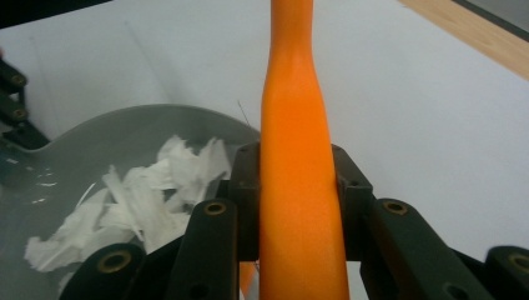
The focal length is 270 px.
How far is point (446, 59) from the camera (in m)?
0.274
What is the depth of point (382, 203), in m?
0.073
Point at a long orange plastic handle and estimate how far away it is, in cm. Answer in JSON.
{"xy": [302, 251], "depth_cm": 7.0}
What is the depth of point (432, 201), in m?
0.197
